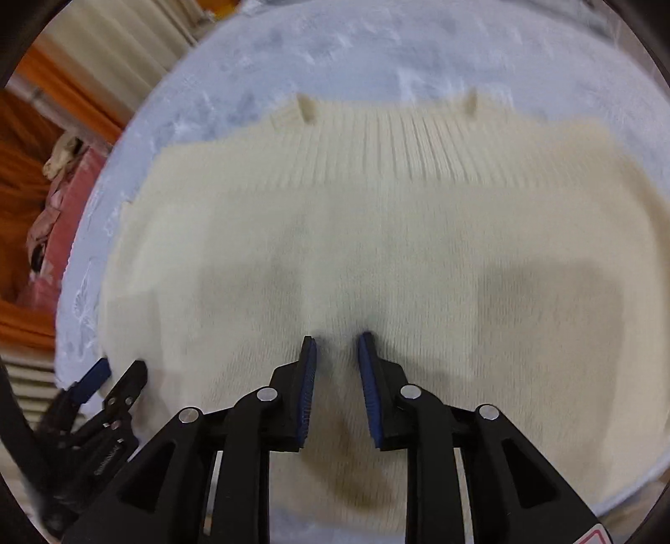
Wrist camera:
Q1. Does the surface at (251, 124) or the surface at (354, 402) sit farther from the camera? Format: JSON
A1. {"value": "surface at (251, 124)"}

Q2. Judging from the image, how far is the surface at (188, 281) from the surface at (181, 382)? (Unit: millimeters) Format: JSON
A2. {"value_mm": 67}

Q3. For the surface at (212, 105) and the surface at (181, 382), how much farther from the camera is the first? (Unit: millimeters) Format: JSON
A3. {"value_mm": 116}

